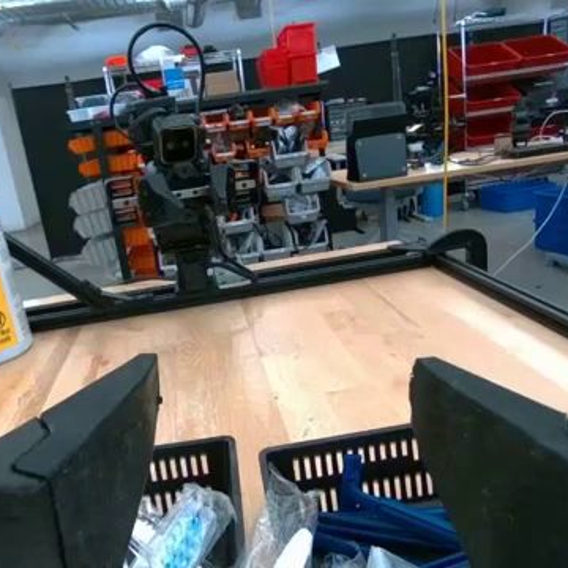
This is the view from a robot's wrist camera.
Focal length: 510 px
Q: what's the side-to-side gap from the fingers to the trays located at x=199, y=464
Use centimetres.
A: left 3.1 centimetres
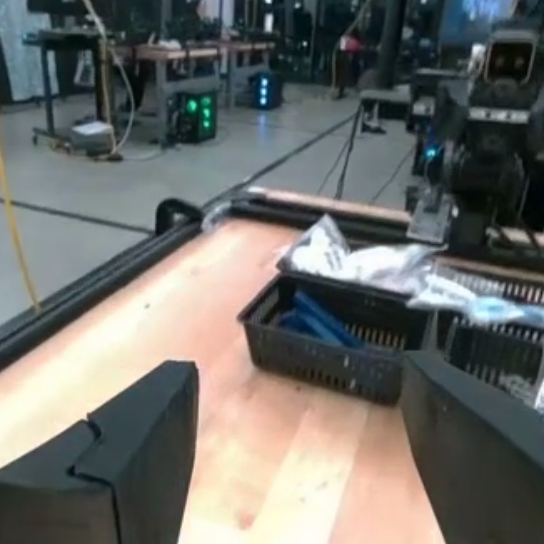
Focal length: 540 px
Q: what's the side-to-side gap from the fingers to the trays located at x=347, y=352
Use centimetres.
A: right 6.8 centimetres
